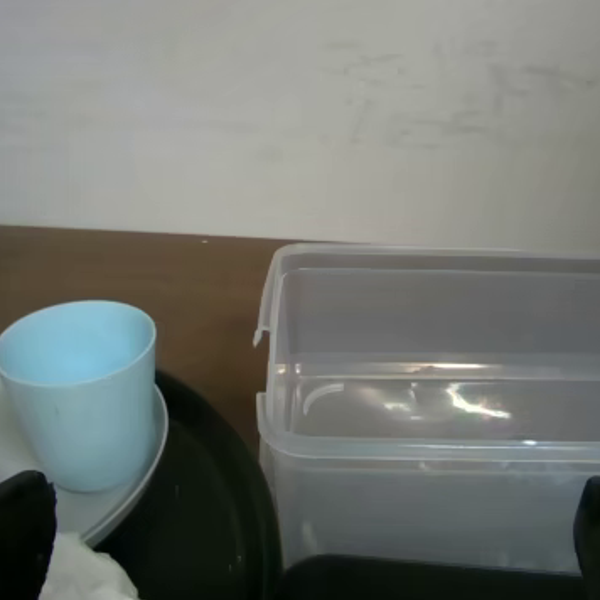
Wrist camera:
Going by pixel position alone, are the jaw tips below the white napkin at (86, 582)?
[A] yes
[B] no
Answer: [B] no
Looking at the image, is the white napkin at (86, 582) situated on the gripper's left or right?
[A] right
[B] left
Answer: [B] left
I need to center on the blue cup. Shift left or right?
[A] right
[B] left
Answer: [B] left
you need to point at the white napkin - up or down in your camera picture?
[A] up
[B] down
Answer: [B] down
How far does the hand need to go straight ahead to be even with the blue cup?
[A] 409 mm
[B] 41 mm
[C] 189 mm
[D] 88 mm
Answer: [C] 189 mm
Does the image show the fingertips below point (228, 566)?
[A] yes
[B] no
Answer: [B] no
